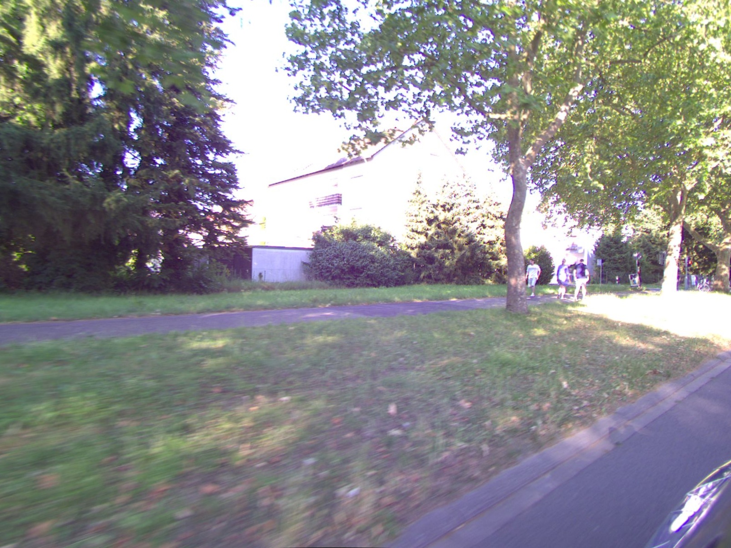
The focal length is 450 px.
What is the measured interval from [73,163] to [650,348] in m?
19.3

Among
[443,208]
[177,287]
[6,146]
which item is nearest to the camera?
[6,146]

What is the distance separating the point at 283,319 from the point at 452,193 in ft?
98.7

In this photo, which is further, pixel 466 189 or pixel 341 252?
pixel 466 189

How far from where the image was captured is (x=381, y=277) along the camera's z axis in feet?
92.4

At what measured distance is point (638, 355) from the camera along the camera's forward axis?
756cm

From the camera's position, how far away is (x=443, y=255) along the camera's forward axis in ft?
119

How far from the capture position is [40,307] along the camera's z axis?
10.8 metres

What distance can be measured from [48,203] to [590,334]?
14.8 meters

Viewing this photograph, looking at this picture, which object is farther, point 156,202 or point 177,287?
point 177,287

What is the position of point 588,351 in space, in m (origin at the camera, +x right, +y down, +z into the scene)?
(3.61, 1.21, 7.63)

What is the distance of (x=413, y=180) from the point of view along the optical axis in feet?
116

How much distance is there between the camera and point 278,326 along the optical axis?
802 centimetres

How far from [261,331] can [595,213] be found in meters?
33.3

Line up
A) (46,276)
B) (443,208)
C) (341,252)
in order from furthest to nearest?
(443,208)
(341,252)
(46,276)

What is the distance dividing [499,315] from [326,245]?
1847 centimetres

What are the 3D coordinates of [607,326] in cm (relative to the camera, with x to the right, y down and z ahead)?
(551, 116, 1075)

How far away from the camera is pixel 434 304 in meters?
14.5

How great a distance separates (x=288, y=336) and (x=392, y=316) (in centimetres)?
343

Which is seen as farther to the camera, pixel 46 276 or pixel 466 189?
pixel 466 189

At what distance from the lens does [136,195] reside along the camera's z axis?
1471cm

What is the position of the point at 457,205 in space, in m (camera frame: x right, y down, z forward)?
(7.37, -5.31, 36.94)

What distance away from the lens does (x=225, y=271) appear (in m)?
25.0
